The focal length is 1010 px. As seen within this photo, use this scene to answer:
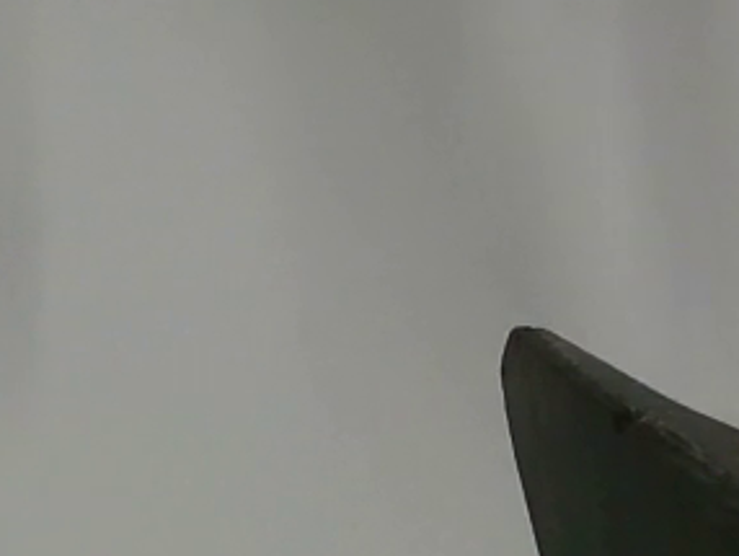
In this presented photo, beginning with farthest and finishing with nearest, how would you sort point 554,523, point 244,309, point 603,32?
point 603,32 → point 244,309 → point 554,523

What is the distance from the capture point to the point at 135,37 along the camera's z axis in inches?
13.09

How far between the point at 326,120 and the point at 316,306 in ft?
0.23

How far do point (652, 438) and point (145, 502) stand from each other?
26.2 centimetres

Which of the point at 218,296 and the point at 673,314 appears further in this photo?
the point at 673,314

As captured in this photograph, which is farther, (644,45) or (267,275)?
(644,45)

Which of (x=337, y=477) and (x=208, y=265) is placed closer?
(x=208, y=265)

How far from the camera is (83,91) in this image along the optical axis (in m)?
0.32

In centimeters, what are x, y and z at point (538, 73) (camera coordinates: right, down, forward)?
(7.2, -8.9, 45.0)

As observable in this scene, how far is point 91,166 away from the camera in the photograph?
324mm

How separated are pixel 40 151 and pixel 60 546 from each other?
128mm

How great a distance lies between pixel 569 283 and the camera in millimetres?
463

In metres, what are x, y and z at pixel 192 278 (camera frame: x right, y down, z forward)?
(-0.062, 0.000, 0.347)

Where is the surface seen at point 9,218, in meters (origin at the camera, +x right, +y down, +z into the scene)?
(-0.114, -0.019, 0.307)

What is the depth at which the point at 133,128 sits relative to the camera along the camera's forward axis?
0.33 meters

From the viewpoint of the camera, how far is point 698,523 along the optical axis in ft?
0.31

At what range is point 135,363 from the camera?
0.34 m

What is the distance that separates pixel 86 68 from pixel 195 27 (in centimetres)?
4.5

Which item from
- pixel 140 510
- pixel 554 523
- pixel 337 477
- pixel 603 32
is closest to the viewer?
pixel 554 523

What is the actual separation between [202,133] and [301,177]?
0.04 meters

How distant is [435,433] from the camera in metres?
0.42

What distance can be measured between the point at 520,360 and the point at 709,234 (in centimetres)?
40.3

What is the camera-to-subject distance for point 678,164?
1.668ft
